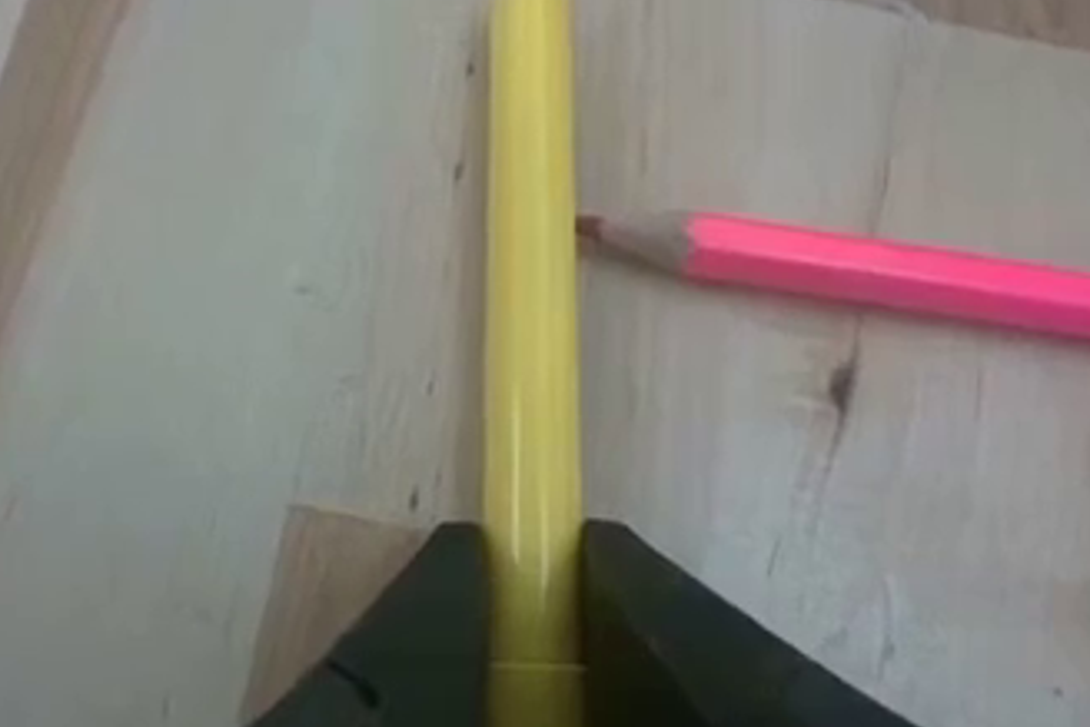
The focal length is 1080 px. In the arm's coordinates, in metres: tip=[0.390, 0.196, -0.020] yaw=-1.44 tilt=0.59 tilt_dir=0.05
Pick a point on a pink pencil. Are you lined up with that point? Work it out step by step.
Pink pencil: at (1048, 303)
Spot straight below the gripper: (522, 567)
Offset right in the picture ≈ 0.053 m
Offset up in the picture ≈ 0.025 m
Picture right, in the arm's axes = (cos(yaw), sin(yaw)) = (cos(-1.44), sin(-1.44)) = (0.130, -0.991)
Picture up, in the arm's axes = (-sin(yaw), cos(yaw)) = (0.991, 0.130)
Move = offset right · picture right + offset up · picture up = 0.053 · (0.130, -0.991) + 0.025 · (0.991, 0.130) = (0.032, -0.049) m
New position = tip + move = (0.390, 0.196) + (0.032, -0.049) = (0.422, 0.147) m
Length of the move = √(0.032² + (-0.049)²) = 0.059 m
Lined up (within 0.02 m)? 0.059 ≥ 0.02, so no
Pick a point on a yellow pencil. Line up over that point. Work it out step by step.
Yellow pencil: at (523, 317)
Spot straight below the gripper: (522, 567)
Offset right in the picture ≈ -0.001 m
Offset up in the picture ≈ 0.021 m
Picture right, in the arm's axes = (cos(yaw), sin(yaw)) = (cos(-1.44), sin(-1.44)) = (0.130, -0.991)
Picture up, in the arm's axes = (-sin(yaw), cos(yaw)) = (0.991, 0.130)
Move = offset right · picture right + offset up · picture up = -0.001 · (0.130, -0.991) + 0.021 · (0.991, 0.130) = (0.021, 0.004) m
New position = tip + move = (0.390, 0.196) + (0.021, 0.004) = (0.411, 0.200) m
Length of the move = √(0.021² + 0.004²) = 0.021 m
Lined up before the move (within 0.02 m)? 0.021 ≥ 0.02, so no
